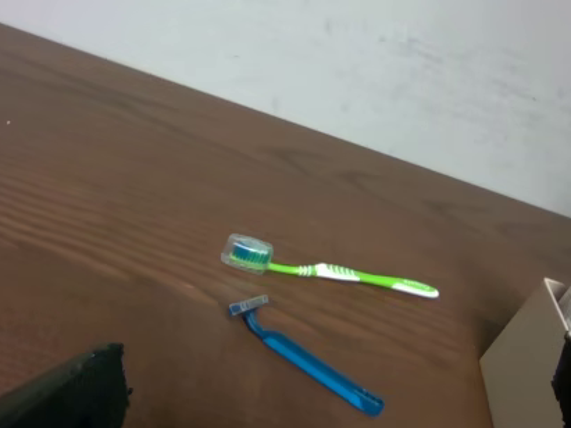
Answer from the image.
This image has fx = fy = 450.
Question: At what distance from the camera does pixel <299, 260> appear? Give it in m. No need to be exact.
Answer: about 0.38 m

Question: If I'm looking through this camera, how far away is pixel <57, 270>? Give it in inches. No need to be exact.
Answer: about 12 in

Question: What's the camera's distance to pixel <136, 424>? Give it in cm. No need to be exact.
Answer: about 24 cm

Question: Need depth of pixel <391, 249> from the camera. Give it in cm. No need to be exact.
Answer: about 43 cm

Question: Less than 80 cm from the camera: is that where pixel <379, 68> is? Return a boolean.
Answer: true

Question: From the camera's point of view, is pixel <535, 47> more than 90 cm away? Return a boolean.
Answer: false

